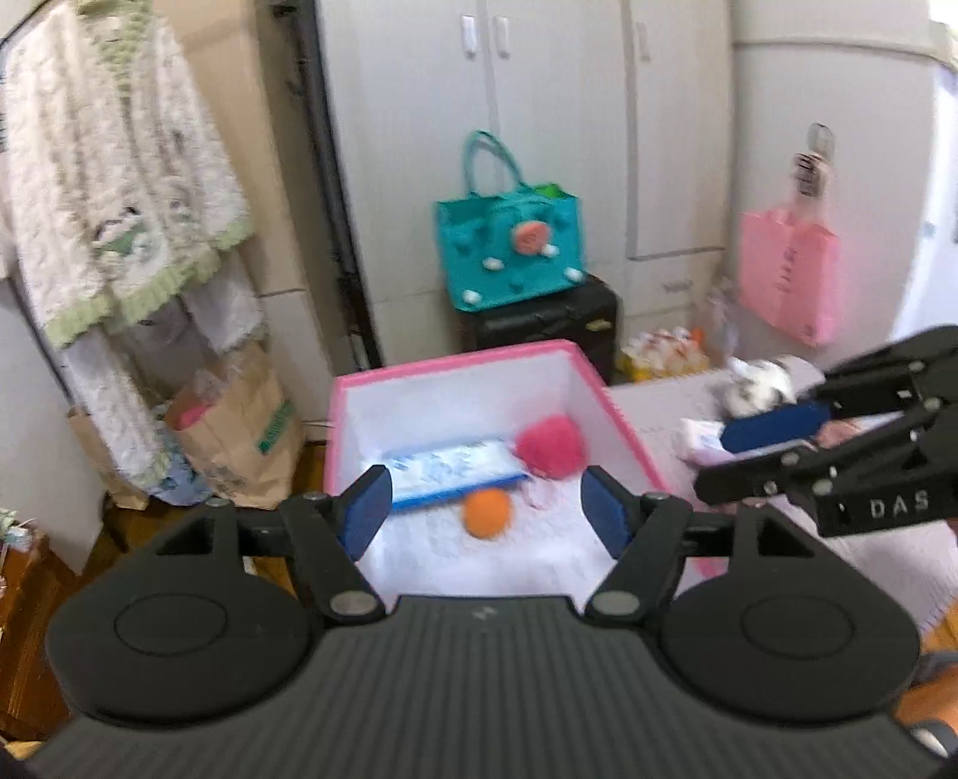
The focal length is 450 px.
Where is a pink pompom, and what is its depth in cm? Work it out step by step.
Pixel: (550, 447)
Edges: (537, 422), (565, 477)
Span in the image = sqrt((565 - 537)**2 + (477 - 422)**2) = 62 px
Real span ~ 5.6 cm
Depth = focal length * real span / span in the image = 450 * 5.6 / 62 = 40.6 cm
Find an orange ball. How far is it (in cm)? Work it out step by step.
Pixel: (487, 509)
Edges: (463, 513), (511, 513)
Span in the image = 511 - 463 = 48 px
Real span ~ 3.8 cm
Depth = focal length * real span / span in the image = 450 * 3.8 / 48 = 35.6 cm
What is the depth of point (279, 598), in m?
0.058
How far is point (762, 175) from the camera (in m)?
0.958
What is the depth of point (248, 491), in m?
0.954
